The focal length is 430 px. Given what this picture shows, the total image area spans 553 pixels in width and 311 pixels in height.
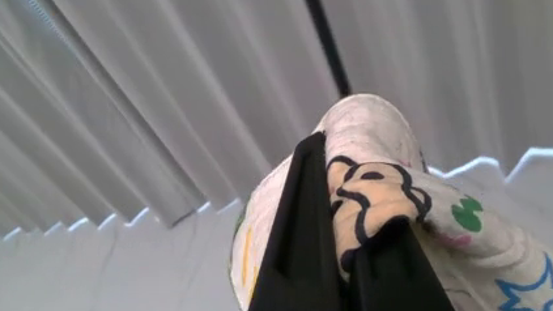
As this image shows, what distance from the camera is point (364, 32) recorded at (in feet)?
3.924

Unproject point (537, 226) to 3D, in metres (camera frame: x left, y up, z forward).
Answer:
(-0.741, -0.203, 1.172)

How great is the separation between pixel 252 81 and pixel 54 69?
69.1 cm

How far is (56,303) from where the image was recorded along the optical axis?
5.816 feet

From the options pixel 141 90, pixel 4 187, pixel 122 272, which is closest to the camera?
pixel 141 90

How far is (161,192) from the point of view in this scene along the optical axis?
5.875ft

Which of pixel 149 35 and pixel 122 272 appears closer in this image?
pixel 149 35

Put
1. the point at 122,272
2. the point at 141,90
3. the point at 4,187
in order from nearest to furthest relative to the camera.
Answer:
the point at 141,90 < the point at 122,272 < the point at 4,187

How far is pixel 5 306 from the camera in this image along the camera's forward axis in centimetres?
190.1

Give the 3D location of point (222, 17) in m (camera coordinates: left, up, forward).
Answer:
(0.158, 0.405, 1.259)

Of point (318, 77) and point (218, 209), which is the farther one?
point (218, 209)

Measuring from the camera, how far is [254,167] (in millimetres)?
1627

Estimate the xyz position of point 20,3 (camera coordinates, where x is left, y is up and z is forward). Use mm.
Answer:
(803, 477, 1352)

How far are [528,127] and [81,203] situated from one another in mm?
1870

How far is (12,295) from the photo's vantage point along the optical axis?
194.1 cm

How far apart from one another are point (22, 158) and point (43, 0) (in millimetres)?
833

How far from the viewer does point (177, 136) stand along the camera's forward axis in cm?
156.3

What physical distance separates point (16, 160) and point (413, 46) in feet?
5.622

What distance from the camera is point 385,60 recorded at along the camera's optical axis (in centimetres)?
124.1

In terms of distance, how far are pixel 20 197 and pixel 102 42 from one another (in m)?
1.163

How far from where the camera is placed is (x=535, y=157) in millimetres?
1336

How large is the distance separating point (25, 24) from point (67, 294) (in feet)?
3.556

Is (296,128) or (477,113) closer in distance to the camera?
(477,113)
